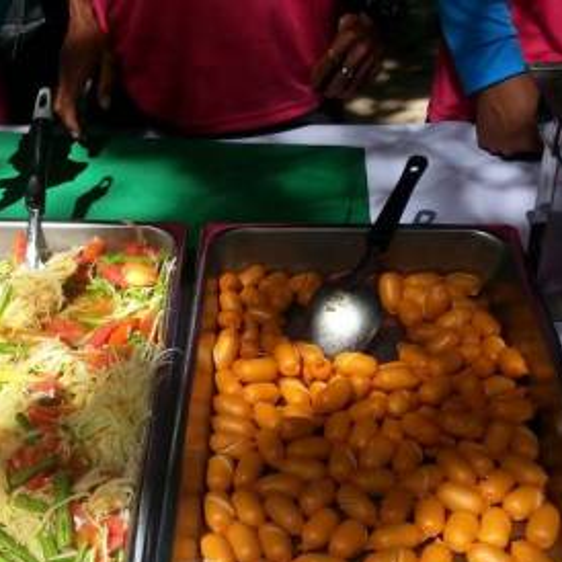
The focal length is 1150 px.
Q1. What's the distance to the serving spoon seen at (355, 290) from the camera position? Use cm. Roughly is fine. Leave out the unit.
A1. 109

